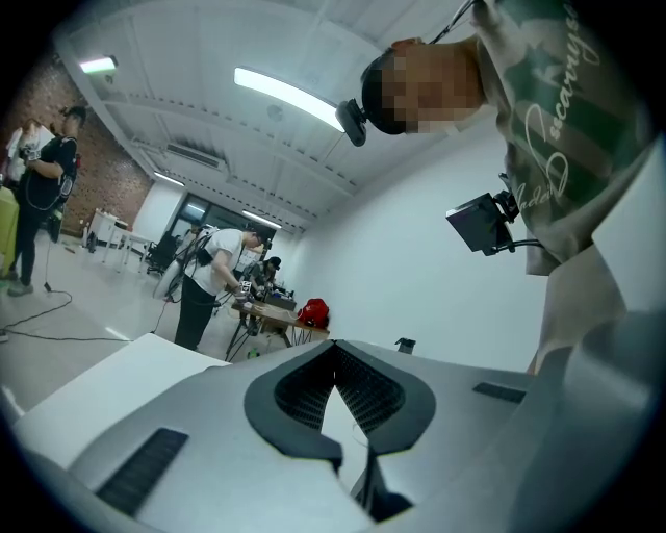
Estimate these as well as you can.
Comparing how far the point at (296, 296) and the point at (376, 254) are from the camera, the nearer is the point at (376, 254).
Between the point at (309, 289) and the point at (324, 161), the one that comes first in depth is the point at (324, 161).
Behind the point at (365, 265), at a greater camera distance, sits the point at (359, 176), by 0.71 m.
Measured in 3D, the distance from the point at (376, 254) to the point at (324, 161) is 1.77 m.
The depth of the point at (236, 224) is 4.27 m.
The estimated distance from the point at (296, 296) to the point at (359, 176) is 2.56 m.
